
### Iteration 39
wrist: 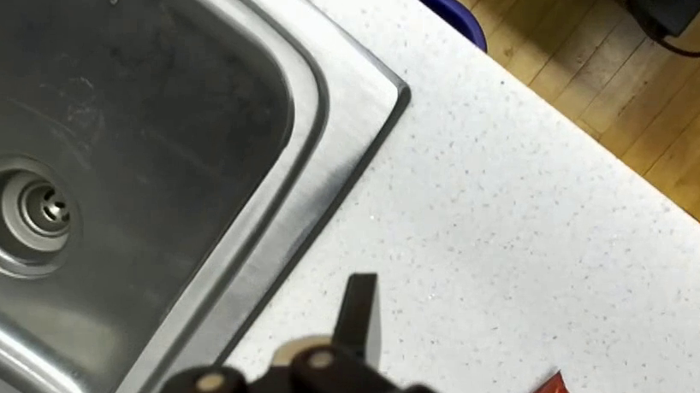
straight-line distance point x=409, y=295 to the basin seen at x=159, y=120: 0.277 meters
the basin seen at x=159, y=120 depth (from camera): 0.557 meters
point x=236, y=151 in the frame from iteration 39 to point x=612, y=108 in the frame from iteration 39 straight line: 0.875 meters
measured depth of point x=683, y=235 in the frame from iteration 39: 0.368 meters

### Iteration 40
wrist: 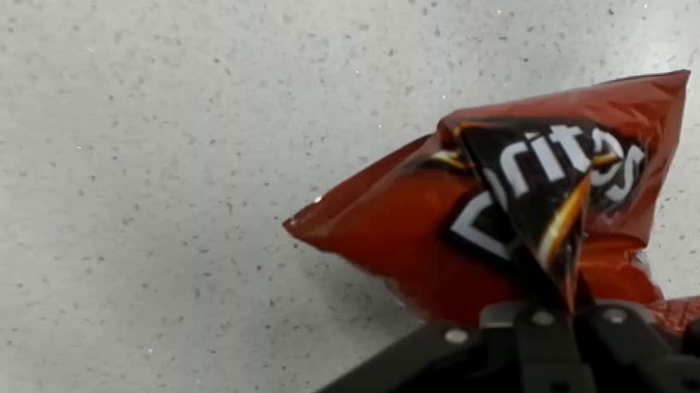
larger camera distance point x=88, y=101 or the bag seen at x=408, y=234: point x=88, y=101
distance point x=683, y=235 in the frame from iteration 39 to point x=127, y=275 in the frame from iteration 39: 0.472 meters

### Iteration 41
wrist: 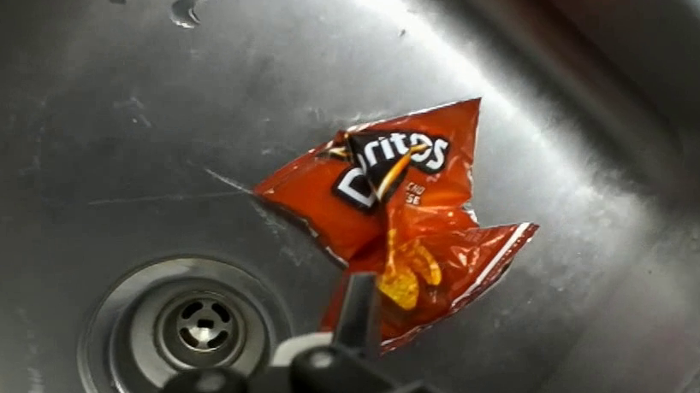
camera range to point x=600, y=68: 0.340 meters
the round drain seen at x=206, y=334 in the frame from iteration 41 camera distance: 0.400 meters
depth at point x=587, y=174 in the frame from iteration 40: 0.141 meters
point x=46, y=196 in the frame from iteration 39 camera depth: 0.633 meters
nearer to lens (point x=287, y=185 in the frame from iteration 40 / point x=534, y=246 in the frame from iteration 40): point x=534, y=246 in the frame from iteration 40
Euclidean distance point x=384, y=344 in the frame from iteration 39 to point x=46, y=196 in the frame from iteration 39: 0.384 meters
